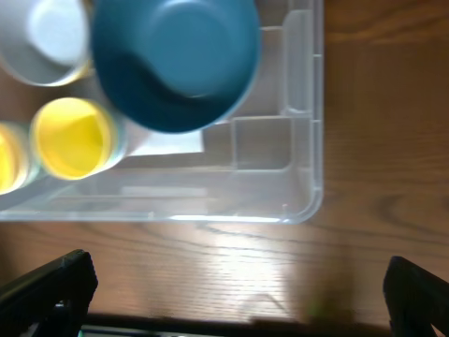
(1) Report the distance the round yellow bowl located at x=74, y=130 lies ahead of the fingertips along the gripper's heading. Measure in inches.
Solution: 8.1 in.
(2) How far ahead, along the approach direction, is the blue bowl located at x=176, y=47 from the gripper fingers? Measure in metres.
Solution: 0.304 m.
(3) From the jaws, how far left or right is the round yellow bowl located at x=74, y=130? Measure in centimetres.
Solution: 15.6 cm left.
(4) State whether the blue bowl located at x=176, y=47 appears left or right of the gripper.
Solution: Left.
